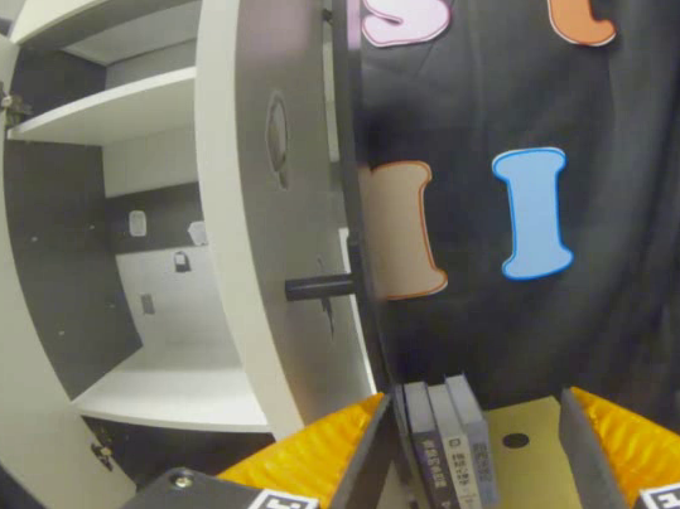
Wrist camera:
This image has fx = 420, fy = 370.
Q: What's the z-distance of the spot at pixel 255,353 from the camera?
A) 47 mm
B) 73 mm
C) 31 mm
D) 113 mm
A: D
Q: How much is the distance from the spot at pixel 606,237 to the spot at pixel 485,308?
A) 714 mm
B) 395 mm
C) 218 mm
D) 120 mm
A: C
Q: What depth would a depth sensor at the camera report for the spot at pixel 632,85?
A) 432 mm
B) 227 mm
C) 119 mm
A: A
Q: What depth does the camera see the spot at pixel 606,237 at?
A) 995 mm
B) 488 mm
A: B
